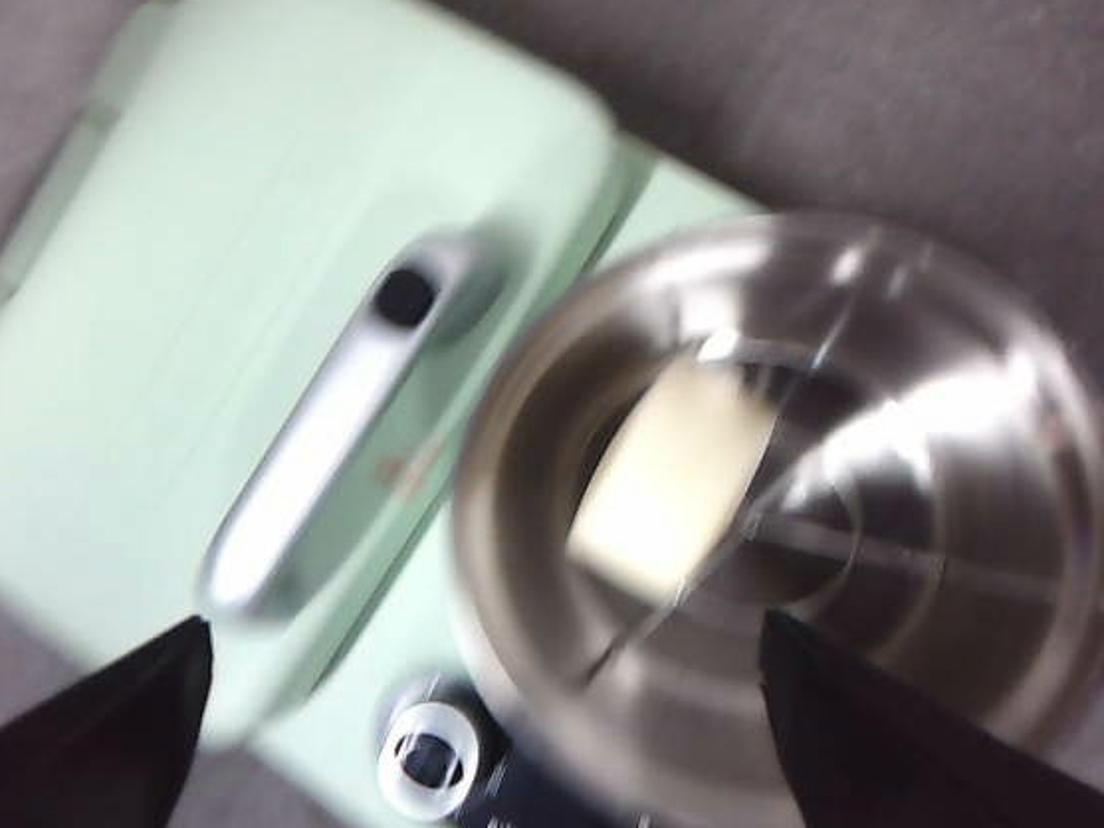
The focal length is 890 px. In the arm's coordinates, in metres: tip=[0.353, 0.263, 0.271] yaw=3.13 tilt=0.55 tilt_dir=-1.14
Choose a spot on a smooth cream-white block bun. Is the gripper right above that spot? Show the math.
Smooth cream-white block bun: at (670, 474)
Going straight down, the gripper lands at: (600, 594)
Offset right in the picture ≈ 0.020 m
Offset up in the picture ≈ 0.032 m
Picture right, in the arm's axes = (cos(yaw), sin(yaw)) = (cos(3.13), sin(3.13)) = (-1.000, 0.012)
Picture up, in the arm's axes = (-sin(yaw), cos(yaw)) = (-0.012, -1.000)
Move = offset right · picture right + offset up · picture up = 0.020 · (-1.000, 0.012) + 0.032 · (-0.012, -1.000) = (-0.020, -0.032) m
New position = tip + move = (0.353, 0.263) + (-0.020, -0.032) = (0.333, 0.231) m
Distance to move = √((-0.020)² + (-0.032)²) = 0.038 m
Lined up (within 0.02 m)? 0.038 ≥ 0.02, so no
